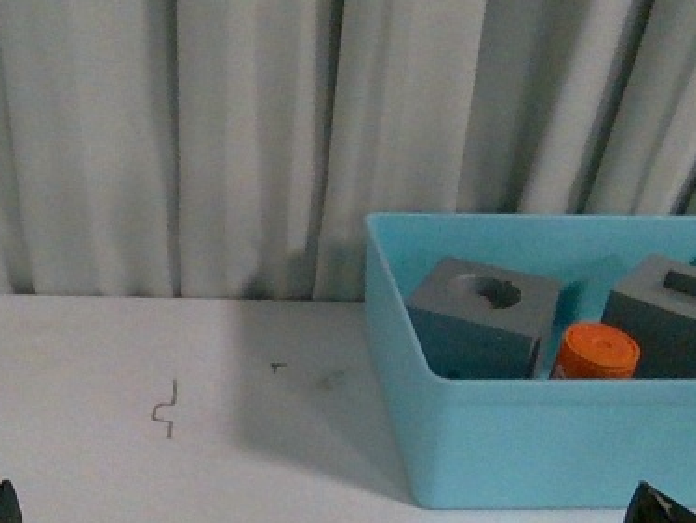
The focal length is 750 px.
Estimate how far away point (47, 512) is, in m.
0.455
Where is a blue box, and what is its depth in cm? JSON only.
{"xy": [544, 460], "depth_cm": 43.2}
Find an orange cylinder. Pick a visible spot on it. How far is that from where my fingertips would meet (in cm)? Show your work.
Where the fingertips would meet: pixel (304, 493), depth ≈ 10.2 cm
Orange cylinder: pixel (598, 352), depth ≈ 46.6 cm
Forward = object depth - fingertip depth = 46.6 - 10.2 = 36.4 cm
Right of the fingertips ≈ 21.7 cm
Down from the fingertips ≈ -1.1 cm
Distance = √(forward² + right² + down²) = √(36.4² + 21.7² + (-1.1)²) = 42.4 cm
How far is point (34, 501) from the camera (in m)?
0.462
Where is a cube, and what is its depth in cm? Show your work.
Position in the image: (482, 317)
Edge pixels: (408, 308), (548, 339)
Size in pixels = √((548 - 408)² + (339 - 308)²) = 143 px
Physical size ≈ 9.3 cm
Distance from the camera = focal length · physical size / size in pixels = 750 · 9.3 / 143 = 48.8 cm
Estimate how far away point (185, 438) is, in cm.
51.6
